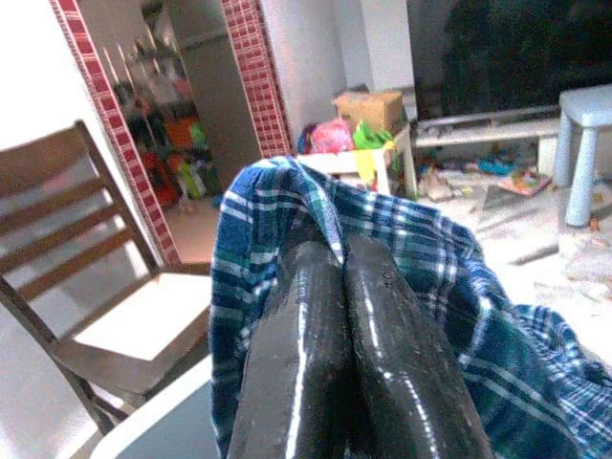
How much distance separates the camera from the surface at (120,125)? 1122 millimetres or so.
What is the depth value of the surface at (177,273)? The camera is 1028 millimetres from the surface at (177,273).
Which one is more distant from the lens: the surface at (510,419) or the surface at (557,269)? The surface at (557,269) is more distant.
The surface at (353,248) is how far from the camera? It's 77 millimetres away.
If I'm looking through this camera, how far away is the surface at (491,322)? About 95 millimetres.
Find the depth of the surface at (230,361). Roughly 103 millimetres.
